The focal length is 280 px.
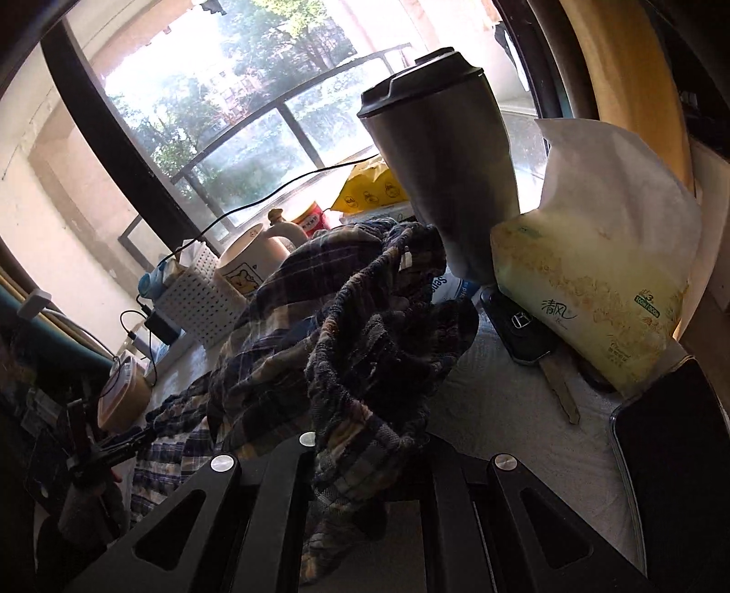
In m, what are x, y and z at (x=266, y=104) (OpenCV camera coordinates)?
(-0.596, -1.290, 1.320)

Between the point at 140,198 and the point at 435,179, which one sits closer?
the point at 435,179

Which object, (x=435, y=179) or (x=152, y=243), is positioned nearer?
(x=435, y=179)

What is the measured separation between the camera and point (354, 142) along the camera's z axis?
1643 millimetres

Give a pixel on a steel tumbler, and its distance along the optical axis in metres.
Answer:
(442, 159), 0.137 metres

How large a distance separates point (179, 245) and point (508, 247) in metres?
0.496

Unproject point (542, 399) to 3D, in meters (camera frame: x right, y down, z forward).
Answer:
(0.103, 0.051, 0.132)

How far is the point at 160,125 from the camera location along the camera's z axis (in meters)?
1.146

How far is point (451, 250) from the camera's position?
0.647 feet

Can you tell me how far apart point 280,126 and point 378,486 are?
6.293ft

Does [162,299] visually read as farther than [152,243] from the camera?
No

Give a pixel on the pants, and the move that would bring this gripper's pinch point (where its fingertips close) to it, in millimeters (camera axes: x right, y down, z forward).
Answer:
(365, 342), offset (0, -27, -40)

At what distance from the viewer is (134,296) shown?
63.97 inches

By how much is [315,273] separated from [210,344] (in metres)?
0.334

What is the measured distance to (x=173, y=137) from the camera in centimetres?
123.7

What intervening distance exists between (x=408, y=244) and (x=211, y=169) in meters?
1.925

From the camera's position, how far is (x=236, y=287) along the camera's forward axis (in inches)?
14.37

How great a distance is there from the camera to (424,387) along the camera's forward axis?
0.276 feet

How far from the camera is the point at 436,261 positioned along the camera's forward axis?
0.383 feet
